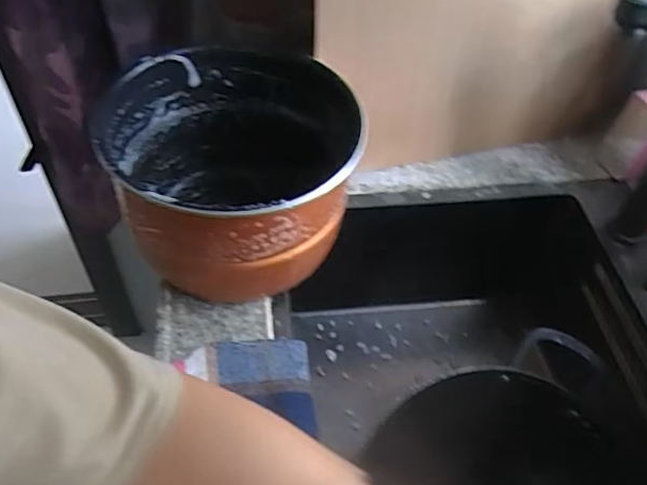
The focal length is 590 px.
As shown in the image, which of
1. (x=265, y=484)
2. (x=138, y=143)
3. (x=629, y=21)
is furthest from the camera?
(x=138, y=143)

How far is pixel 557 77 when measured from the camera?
711 millimetres

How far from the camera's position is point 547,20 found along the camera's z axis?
65.3 centimetres

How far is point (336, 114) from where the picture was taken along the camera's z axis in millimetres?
639

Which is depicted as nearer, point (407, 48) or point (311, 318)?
point (407, 48)

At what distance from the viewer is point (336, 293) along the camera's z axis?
80.4cm

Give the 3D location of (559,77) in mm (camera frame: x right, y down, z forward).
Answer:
(278, -195, 712)

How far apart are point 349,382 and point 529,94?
418mm

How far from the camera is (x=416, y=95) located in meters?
0.69

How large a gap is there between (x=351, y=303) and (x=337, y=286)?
0.04 metres

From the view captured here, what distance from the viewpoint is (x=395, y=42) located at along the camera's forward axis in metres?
0.64

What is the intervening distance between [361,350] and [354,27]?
0.41 metres

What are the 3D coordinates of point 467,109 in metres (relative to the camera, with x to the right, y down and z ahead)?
(0.172, -0.159, 0.718)

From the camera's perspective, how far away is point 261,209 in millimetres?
461

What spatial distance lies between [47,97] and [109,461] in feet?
2.31

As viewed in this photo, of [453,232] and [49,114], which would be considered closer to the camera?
[453,232]

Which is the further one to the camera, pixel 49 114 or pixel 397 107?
pixel 49 114

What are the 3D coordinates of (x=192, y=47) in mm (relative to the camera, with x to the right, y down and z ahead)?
(-130, -193, 589)

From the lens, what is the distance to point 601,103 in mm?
760

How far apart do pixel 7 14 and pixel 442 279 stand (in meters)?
0.68

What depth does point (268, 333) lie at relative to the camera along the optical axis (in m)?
0.57

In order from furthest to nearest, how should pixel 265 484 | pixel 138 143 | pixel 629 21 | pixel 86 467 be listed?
pixel 138 143, pixel 629 21, pixel 265 484, pixel 86 467

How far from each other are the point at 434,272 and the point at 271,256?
1.107 feet
